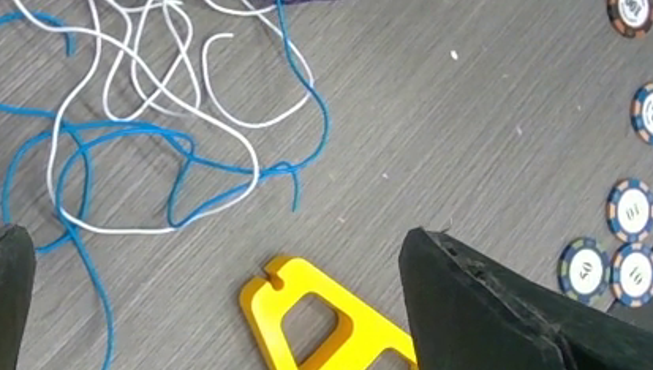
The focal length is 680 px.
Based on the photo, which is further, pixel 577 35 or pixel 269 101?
pixel 577 35

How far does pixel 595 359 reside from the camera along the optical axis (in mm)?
81

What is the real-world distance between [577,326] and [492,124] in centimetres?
32.0

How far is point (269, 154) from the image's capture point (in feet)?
1.107

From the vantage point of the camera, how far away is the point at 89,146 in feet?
0.961

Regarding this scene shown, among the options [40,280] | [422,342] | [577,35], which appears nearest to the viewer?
[422,342]

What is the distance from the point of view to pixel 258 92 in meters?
0.333

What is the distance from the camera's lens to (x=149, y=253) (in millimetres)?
310

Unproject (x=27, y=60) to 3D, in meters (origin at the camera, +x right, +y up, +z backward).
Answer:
(-0.129, 0.054, -0.280)

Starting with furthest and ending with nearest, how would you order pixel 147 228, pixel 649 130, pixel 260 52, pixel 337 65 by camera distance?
pixel 649 130
pixel 337 65
pixel 260 52
pixel 147 228

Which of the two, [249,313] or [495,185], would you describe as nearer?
[249,313]

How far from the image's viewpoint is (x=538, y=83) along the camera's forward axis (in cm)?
42.0

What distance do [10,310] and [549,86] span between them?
0.365m

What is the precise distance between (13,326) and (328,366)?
22.8 centimetres

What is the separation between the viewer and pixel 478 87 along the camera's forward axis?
399 millimetres

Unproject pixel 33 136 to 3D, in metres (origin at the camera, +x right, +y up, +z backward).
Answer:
(-0.127, 0.021, -0.283)

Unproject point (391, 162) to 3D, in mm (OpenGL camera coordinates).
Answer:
(33, 13, -372)

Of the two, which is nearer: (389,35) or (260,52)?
(260,52)

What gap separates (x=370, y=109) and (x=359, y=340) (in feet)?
0.388

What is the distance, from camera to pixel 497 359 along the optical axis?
10.4cm

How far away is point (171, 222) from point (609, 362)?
249mm

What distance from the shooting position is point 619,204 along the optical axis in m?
0.451

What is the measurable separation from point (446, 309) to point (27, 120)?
0.223m
